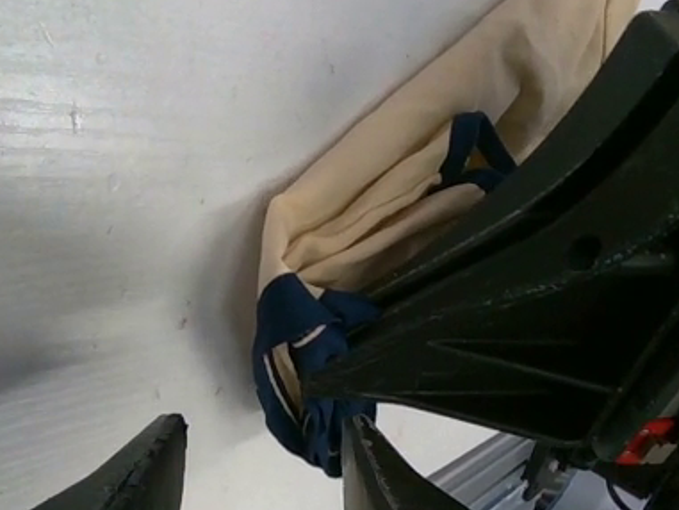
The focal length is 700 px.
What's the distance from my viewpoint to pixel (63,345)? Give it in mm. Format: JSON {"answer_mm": 152}
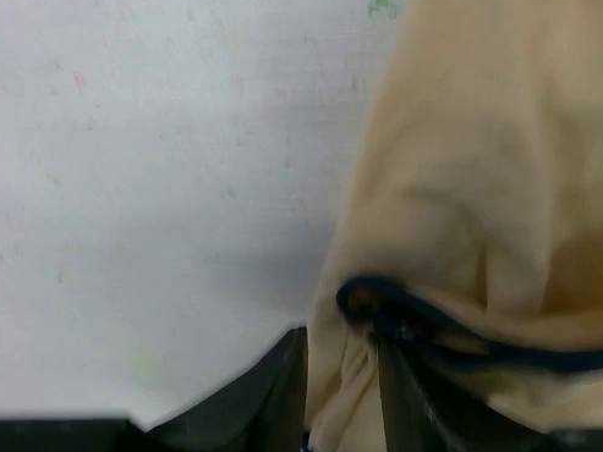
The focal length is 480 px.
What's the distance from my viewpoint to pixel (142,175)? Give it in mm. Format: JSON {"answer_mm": 147}
